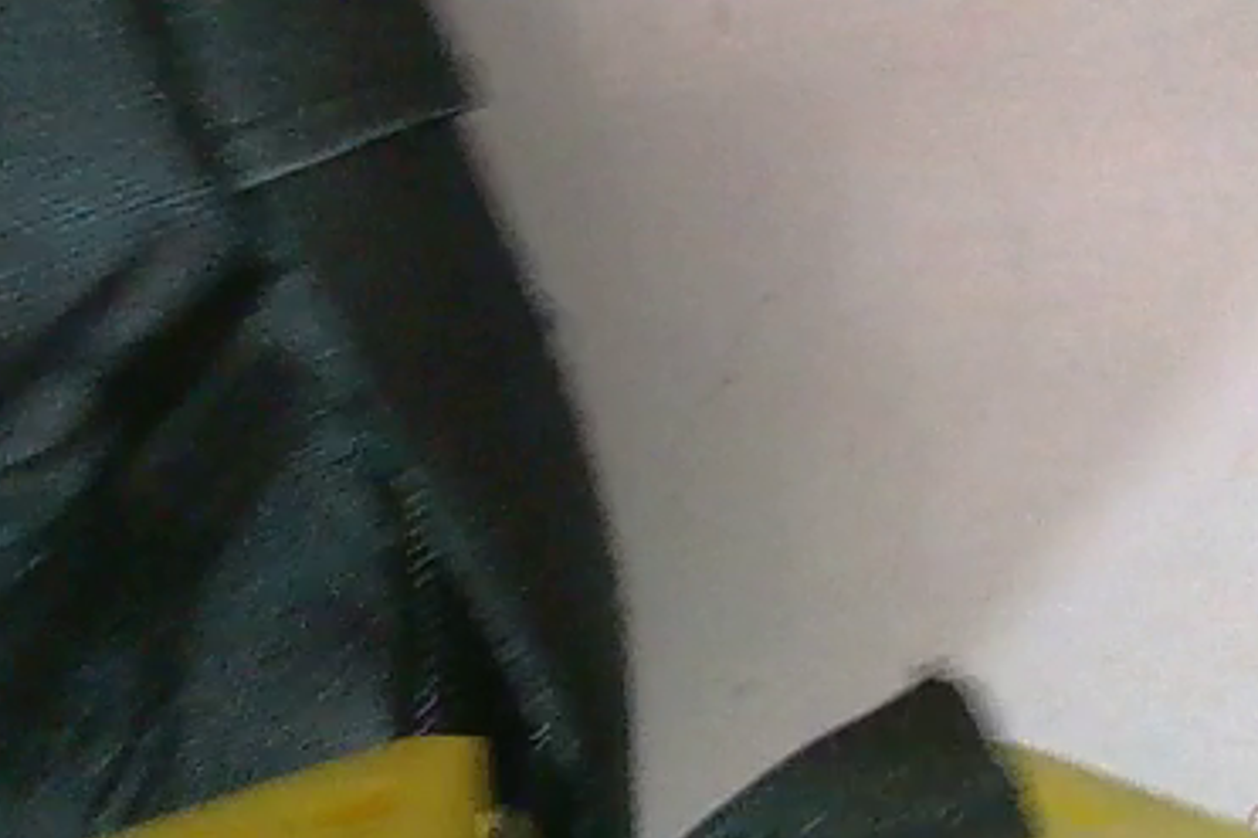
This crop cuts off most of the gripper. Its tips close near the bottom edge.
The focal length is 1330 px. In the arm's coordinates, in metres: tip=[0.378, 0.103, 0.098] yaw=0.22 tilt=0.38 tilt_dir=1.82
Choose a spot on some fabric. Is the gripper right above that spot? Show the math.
Fabric: at (93, 439)
Where the gripper would land: (707, 533)
Offset right in the image ~ -0.077 m
Offset up in the image ~ 0.013 m
Image right, in the arm's axes = (cos(yaw), sin(yaw)) = (cos(0.22), sin(0.22)) = (0.976, 0.218)
Image up, in the arm's axes = (-sin(yaw), cos(yaw)) = (-0.218, 0.976)
Move = offset right * image right + offset up * image up = -0.077 * (0.976, 0.218) + 0.013 * (-0.218, 0.976) = (-0.078, -0.004) m
Goal = tip + move = (0.378, 0.103) + (-0.078, -0.004) = (0.300, 0.099) m
Distance to move = sqrt((-0.078)**2 + (-0.004)**2) = 0.078 m
Lined up (within 0.02 m)? 0.078 >= 0.02, so no
